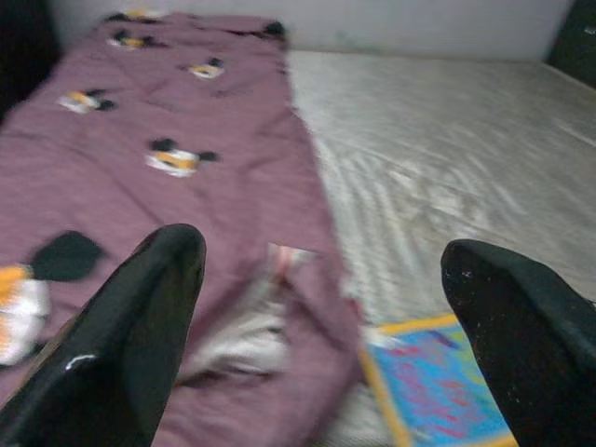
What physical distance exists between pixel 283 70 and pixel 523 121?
27.50 inches

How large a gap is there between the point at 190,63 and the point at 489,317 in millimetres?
1152

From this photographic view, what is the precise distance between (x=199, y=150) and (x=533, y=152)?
0.78m

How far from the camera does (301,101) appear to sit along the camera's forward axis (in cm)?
102.3

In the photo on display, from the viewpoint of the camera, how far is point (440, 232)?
0.65 meters

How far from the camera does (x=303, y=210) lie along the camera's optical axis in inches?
23.69

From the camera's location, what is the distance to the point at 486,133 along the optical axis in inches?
38.30

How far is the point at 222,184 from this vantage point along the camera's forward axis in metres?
0.66

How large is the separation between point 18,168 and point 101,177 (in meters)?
0.15

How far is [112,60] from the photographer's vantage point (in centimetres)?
103.1

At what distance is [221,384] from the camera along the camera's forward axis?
1.267 ft

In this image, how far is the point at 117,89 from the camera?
915 millimetres

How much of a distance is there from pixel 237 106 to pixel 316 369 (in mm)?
704

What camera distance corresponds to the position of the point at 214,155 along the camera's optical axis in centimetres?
73.0

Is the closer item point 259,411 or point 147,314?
point 147,314

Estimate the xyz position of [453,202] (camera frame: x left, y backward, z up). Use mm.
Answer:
(-290, -719, 37)

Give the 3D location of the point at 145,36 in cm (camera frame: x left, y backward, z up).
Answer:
(47.4, -115.7, 56.9)

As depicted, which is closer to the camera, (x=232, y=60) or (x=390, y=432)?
(x=390, y=432)

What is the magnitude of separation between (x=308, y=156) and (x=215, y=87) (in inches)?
14.84

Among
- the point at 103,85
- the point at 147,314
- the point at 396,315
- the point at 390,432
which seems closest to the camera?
the point at 147,314

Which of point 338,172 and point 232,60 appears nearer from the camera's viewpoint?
point 338,172

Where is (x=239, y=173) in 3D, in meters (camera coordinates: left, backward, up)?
(0.111, -0.690, 0.088)

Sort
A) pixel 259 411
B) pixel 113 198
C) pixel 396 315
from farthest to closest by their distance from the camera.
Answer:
pixel 113 198, pixel 396 315, pixel 259 411
